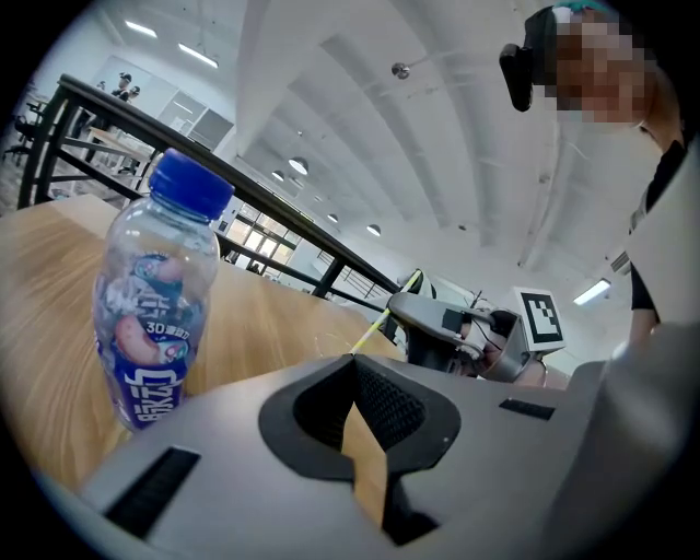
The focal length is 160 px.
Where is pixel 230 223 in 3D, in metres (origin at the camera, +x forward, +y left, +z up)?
(6.116, 5.358, 2.396)

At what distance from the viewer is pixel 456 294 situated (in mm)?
4984

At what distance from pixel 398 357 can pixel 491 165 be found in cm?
363.9

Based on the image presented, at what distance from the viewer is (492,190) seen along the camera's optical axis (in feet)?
8.477

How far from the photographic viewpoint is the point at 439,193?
3748mm

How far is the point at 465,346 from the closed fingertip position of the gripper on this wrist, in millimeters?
113

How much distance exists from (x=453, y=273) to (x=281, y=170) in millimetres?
7172

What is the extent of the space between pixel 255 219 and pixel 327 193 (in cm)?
330.9

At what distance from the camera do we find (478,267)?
14.473 feet

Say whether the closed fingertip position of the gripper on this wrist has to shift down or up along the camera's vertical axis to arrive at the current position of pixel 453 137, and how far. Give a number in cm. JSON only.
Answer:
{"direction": "up", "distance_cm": 258.3}

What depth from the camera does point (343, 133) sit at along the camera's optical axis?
3.380 meters

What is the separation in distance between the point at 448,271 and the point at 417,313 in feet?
18.739

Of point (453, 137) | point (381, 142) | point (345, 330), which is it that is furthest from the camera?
point (381, 142)

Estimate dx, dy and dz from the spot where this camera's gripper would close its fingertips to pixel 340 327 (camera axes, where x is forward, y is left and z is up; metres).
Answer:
(0.471, 0.050, -0.125)

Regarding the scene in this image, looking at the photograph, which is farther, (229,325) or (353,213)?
(353,213)

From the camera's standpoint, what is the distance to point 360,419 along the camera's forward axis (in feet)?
0.795

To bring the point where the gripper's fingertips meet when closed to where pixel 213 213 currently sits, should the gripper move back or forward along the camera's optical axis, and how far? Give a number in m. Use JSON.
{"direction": "back", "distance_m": 0.050}

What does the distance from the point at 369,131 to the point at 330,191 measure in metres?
3.586

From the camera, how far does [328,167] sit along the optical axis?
5.050 metres

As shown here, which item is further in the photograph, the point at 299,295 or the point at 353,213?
the point at 353,213

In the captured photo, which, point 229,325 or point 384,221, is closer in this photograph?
point 229,325

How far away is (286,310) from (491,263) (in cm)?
578.8

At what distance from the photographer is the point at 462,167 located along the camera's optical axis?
264.7 centimetres

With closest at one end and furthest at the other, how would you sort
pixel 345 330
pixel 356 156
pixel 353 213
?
pixel 345 330
pixel 356 156
pixel 353 213

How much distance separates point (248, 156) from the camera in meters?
4.511

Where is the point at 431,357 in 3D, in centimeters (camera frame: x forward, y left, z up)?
(18.2, -9.8, -9.8)

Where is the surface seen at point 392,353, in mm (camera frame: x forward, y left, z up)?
(649, -166, -318)
